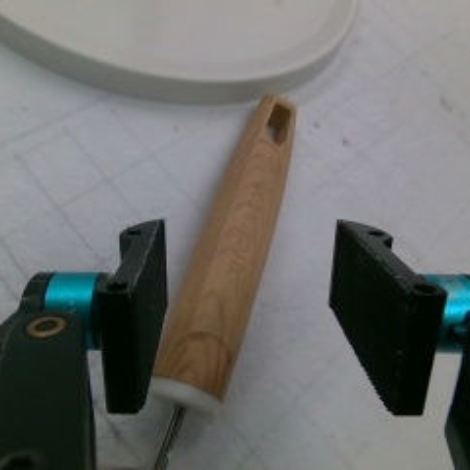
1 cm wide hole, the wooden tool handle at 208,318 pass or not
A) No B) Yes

A

